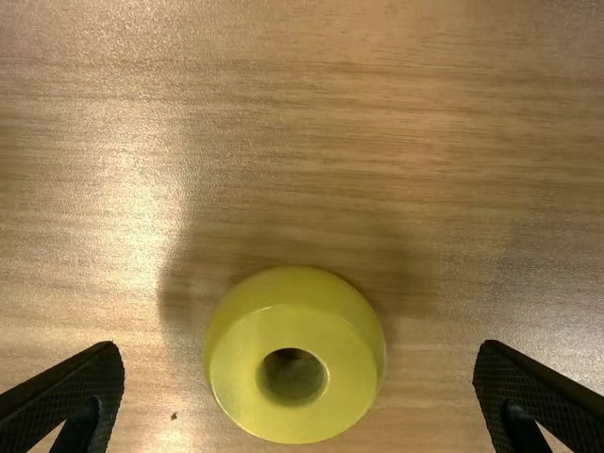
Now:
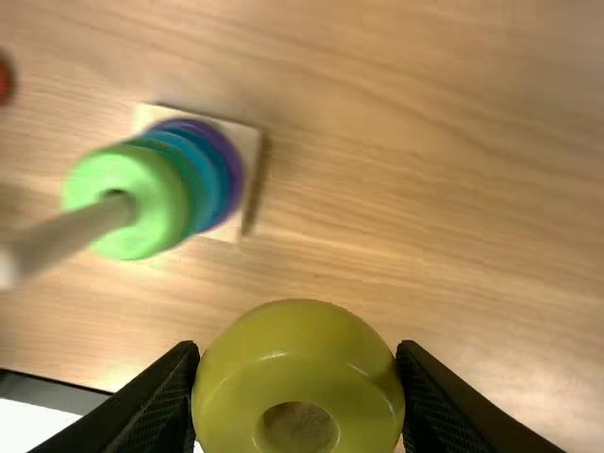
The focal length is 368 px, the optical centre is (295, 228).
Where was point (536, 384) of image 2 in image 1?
out of view
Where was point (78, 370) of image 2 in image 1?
out of view
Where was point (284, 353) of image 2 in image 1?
moved
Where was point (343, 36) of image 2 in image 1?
out of view
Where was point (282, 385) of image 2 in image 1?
moved
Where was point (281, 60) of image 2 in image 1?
out of view
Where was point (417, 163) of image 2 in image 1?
[356, 89]
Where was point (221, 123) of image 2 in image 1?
out of view
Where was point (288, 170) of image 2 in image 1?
[14, 182]
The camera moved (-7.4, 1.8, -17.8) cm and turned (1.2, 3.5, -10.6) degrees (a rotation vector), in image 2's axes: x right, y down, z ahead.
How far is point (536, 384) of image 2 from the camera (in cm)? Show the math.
Match in image 1: out of view, so can't triangulate
Depth by eye ≈ 32.0 cm
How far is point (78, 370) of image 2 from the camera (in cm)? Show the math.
Match in image 1: out of view, so can't triangulate
Depth by eye ≈ 32.9 cm
